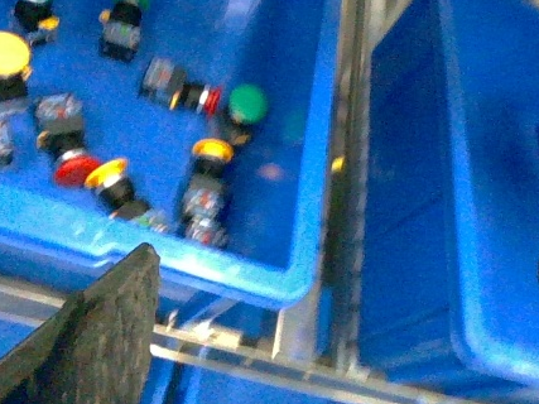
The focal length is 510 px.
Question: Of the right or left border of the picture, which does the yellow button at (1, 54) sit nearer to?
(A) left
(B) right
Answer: A

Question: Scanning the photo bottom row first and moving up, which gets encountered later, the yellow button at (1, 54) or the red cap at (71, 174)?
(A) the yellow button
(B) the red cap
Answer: A

